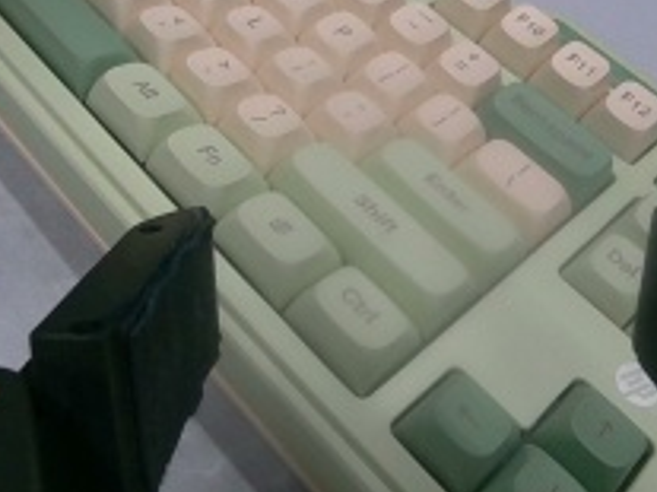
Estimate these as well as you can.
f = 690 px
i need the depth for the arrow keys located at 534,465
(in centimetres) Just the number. 12.2
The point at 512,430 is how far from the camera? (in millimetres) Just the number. 126
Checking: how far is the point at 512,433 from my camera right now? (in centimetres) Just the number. 12.6
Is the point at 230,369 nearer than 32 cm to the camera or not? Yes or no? Yes
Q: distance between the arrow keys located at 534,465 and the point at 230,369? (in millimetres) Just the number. 62
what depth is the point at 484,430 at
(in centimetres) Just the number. 12.4
